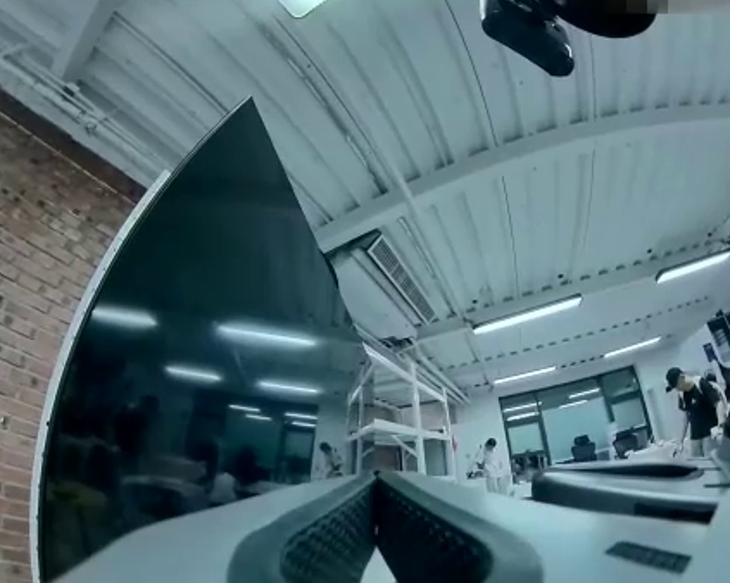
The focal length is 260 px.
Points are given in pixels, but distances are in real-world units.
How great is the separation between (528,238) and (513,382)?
12.045ft

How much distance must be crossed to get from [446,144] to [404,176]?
1.138ft

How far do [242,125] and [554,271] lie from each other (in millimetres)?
3085

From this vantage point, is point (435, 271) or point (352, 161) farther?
point (435, 271)

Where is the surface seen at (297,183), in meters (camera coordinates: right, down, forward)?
(-0.463, -0.762, 1.779)

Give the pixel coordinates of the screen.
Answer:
(197, 402)

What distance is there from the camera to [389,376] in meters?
2.149

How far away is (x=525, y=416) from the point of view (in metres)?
4.313

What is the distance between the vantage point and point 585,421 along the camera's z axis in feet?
12.474

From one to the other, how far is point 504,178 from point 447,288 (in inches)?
49.48

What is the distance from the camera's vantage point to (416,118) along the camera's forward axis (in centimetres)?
144.6

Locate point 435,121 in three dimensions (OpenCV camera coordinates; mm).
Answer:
(412, -1038, 1455)

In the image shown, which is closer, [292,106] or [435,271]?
[292,106]

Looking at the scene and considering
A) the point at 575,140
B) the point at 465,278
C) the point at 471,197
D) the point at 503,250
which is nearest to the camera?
the point at 575,140

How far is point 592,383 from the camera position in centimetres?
408.5

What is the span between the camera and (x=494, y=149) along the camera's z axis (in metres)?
1.512

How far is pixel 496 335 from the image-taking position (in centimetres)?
369.3

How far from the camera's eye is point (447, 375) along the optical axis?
4533 millimetres
